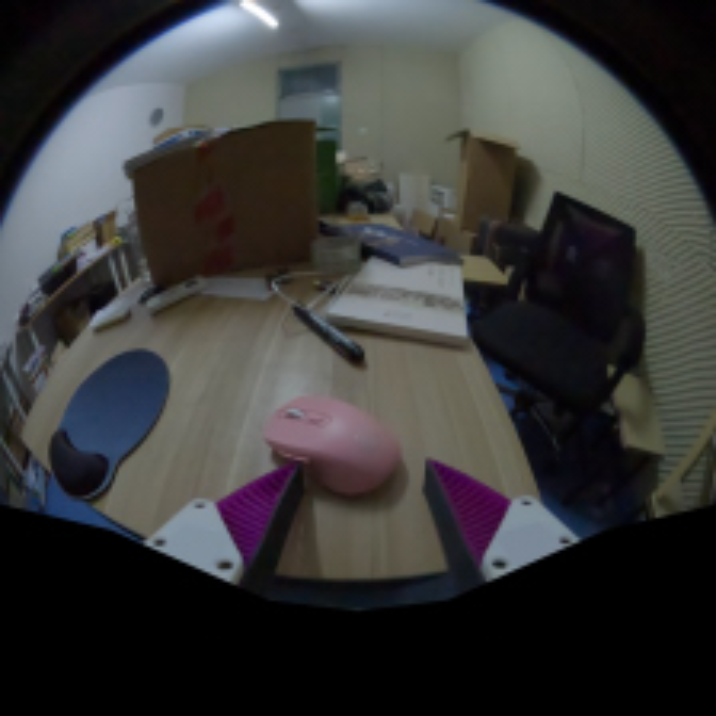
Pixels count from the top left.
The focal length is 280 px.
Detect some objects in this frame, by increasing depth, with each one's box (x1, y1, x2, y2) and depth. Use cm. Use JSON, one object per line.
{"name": "pink computer mouse", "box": [265, 396, 400, 495], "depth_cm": 18.1}
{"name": "black pen", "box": [291, 304, 364, 364], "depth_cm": 35.4}
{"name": "white book", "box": [326, 256, 470, 345], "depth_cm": 37.7}
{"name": "brown cardboard box", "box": [134, 121, 316, 288], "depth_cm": 44.5}
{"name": "white power strip", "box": [147, 275, 208, 313], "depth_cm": 46.2}
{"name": "dark blue book", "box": [323, 224, 463, 268], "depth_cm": 53.9}
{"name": "black office chair", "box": [473, 195, 646, 451], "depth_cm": 86.2}
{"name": "green box", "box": [316, 137, 339, 214], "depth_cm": 93.2}
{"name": "brown cardboard box", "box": [448, 131, 518, 233], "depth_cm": 143.3}
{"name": "brown cardboard box", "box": [435, 217, 476, 256], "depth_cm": 216.0}

